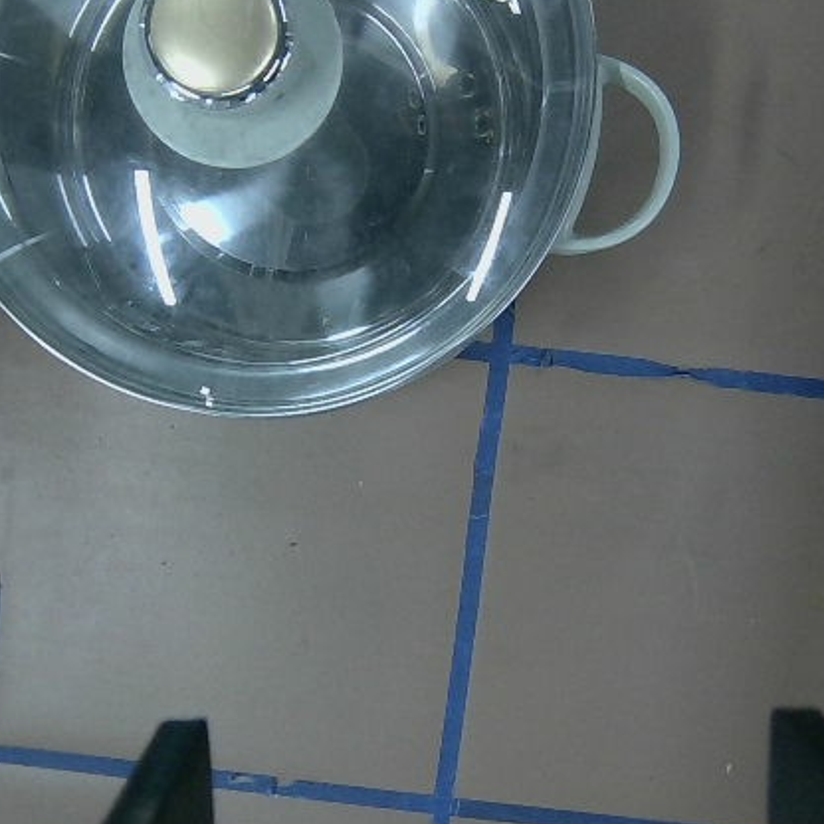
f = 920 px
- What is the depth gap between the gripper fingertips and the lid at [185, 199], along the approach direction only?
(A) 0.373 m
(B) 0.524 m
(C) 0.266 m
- C
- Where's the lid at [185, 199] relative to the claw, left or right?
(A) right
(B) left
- B
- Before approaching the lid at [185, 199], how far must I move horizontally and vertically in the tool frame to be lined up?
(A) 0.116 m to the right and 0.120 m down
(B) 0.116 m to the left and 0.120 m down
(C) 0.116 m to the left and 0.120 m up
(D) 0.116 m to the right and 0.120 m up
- C
